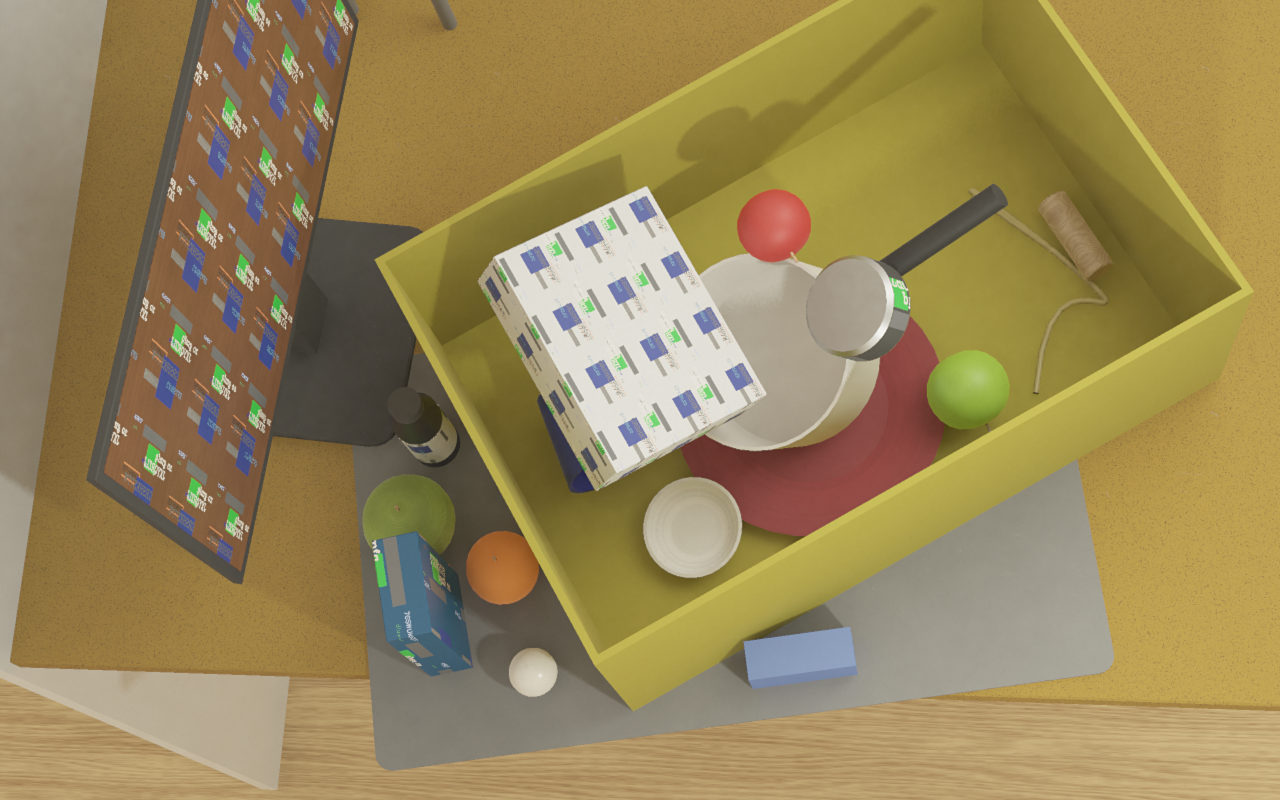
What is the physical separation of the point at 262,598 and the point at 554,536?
277mm

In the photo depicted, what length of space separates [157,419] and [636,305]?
1.331ft

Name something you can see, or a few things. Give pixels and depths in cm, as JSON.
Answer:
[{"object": "cylinder", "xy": [1075, 236], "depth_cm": 191.3}, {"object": "box", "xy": [421, 604], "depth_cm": 175.7}]

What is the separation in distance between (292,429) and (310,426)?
0.017 metres

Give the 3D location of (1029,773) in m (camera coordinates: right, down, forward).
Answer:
(0.484, 0.464, 2.635)

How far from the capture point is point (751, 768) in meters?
2.684

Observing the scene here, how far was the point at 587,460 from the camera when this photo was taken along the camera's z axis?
176.3 cm

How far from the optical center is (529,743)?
1.875 meters

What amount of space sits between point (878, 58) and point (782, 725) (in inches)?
41.44

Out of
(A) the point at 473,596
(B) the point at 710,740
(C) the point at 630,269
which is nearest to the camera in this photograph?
(C) the point at 630,269

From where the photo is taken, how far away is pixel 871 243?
1.971 meters

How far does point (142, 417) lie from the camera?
1.593 metres

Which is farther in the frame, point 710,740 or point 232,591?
point 710,740

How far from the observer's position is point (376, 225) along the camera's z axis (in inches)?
80.21

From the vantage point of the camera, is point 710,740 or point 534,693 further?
point 710,740

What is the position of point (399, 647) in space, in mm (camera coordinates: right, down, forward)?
(-202, 208, 1779)

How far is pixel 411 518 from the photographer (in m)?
1.873

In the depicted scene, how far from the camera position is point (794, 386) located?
1902 mm
